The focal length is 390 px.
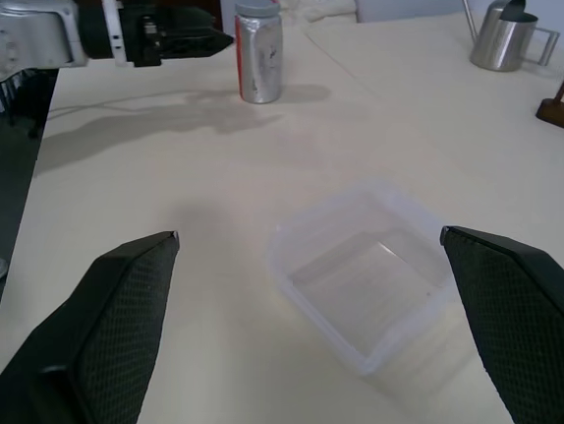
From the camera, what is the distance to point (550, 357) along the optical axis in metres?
0.06

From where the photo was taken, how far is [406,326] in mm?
235

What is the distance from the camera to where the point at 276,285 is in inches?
10.18

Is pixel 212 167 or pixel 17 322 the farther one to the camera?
pixel 212 167

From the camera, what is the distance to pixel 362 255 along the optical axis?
278 mm

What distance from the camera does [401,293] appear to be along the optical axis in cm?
25.4

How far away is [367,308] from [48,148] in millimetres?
339

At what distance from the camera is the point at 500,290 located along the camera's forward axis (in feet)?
0.25

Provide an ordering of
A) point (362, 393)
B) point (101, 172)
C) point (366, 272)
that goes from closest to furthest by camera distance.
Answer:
point (362, 393) < point (366, 272) < point (101, 172)

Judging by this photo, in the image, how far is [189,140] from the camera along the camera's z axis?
1.298 ft

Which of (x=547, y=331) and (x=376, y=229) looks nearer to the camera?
(x=547, y=331)

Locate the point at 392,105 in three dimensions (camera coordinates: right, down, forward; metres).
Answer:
(0.131, -0.126, 0.461)

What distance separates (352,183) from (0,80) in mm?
313

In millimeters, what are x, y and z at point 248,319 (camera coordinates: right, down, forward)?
(-20, 65, 239)

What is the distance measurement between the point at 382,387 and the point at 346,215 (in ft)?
0.44

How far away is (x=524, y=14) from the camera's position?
0.54m

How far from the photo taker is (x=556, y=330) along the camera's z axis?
0.06 metres

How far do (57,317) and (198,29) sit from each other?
1.173 ft

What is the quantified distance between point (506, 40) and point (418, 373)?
0.49 m

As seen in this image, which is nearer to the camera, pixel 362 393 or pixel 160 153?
pixel 362 393

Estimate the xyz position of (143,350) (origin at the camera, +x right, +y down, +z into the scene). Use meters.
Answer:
(-0.027, 0.027, 0.078)

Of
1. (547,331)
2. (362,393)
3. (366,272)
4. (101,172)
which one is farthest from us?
(101,172)
